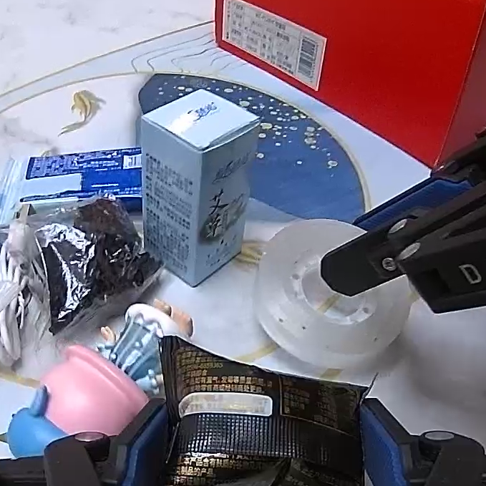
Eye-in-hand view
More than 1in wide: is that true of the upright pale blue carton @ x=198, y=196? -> yes
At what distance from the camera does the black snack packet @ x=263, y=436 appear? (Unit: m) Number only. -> 0.131
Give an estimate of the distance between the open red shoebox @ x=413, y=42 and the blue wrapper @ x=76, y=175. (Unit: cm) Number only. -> 18.6
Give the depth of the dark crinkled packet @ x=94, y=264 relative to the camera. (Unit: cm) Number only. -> 19.0
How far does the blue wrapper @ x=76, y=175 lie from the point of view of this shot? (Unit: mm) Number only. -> 245
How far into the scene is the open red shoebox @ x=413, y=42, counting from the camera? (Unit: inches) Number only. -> 10.2
